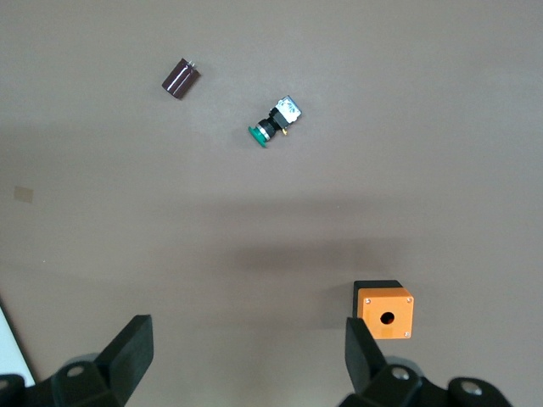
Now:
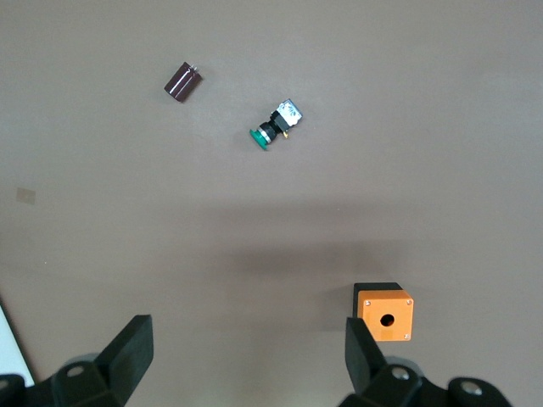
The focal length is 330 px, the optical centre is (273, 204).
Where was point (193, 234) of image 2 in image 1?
[191, 232]
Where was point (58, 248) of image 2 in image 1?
[56, 247]
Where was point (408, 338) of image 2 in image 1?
[408, 336]
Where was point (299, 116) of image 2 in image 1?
[299, 113]
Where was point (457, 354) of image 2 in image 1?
[457, 352]
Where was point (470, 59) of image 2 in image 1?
[471, 55]
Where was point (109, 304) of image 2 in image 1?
[108, 303]
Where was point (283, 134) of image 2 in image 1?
[282, 131]
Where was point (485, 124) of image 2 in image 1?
[486, 120]
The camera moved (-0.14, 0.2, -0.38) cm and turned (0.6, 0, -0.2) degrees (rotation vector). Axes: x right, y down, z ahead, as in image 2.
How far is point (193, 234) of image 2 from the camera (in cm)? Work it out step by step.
Match in image 1: (191, 232)
Lens distortion: small
Corrected for the turn = (191, 232) rotated by (-0.6, 0, 0.2) degrees = (191, 235)
Shift in x = 191 − 193 = -2 px, too small to triangulate
Depth ≈ 54.6 cm
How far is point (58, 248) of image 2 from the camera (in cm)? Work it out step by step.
Match in image 1: (56, 247)
Lens distortion: small
Corrected for the turn = (56, 247) rotated by (-0.6, 0, 0.2) degrees = (56, 250)
Shift in x = 56 − 58 = -2 px, too small to triangulate
Depth ≈ 55.0 cm
